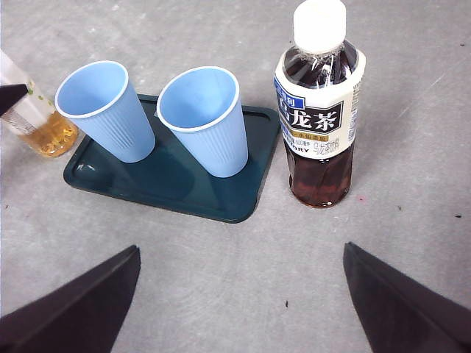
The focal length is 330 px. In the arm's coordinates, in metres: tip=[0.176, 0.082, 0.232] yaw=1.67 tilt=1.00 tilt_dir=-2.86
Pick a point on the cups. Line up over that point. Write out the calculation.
Cups: pixel (107, 110)
Spot straight below the gripper: (305, 343)
Error right in the picture ~ -0.168 m
Error up in the picture ~ 0.205 m
Picture right, in the arm's axes = (cos(yaw), sin(yaw)) = (cos(1.67), sin(1.67)) = (-0.099, 0.995)
Picture up, in the arm's axes = (-sin(yaw), cos(yaw)) = (-0.995, -0.099)
Move = error right * picture right + error up * picture up = -0.168 * (-0.099, 0.995) + 0.205 * (-0.995, -0.099) = (-0.187, -0.187) m
Goal = tip + move = (0.176, 0.082) + (-0.187, -0.187) = (-0.011, -0.105) m
Length of the move = sqrt((-0.187)**2 + (-0.187)**2) = 0.264 m
Lined up before moving (within 0.02 m)? 0.264 >= 0.02, so no
